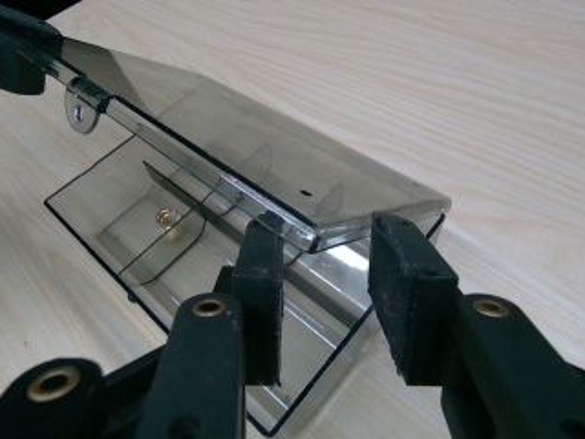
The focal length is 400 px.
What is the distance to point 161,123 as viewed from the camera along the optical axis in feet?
0.424

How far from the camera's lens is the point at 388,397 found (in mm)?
185

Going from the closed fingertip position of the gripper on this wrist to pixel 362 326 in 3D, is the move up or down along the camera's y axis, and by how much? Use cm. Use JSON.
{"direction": "down", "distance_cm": 3.8}

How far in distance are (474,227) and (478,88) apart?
128 millimetres

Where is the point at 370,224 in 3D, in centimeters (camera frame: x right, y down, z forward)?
(2.1, 0.1, 10.7)

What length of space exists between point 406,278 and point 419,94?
0.863 ft

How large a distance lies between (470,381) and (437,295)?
0.049 feet

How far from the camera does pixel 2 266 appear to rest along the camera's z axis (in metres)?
0.260

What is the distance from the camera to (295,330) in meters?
0.208

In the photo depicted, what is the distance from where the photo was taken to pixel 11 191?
30.1 cm

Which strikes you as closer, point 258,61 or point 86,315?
point 86,315

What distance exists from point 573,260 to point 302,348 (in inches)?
5.96

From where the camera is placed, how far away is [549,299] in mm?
201

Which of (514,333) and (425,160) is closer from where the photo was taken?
(514,333)

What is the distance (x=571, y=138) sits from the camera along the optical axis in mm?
258

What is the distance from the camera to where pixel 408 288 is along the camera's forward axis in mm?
73

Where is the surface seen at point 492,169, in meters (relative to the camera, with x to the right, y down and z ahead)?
(0.128, -0.032, 0.252)

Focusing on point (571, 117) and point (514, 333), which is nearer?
point (514, 333)

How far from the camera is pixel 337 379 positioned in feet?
0.628

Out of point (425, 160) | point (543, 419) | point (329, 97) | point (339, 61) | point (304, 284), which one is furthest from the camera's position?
point (339, 61)

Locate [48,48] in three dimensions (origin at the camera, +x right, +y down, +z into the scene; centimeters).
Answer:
(-11.1, -7.8, 18.0)

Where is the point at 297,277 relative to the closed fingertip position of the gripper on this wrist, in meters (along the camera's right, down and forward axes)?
(-0.007, 0.026, 0.113)

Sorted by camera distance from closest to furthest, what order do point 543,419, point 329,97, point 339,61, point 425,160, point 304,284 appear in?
point 543,419, point 304,284, point 425,160, point 329,97, point 339,61

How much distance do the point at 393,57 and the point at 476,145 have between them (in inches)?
4.54

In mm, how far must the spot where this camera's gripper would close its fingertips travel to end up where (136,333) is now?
156

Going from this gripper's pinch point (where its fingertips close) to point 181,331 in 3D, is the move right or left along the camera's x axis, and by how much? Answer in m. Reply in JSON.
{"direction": "left", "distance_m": 0.026}

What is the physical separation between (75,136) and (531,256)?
13.45 inches
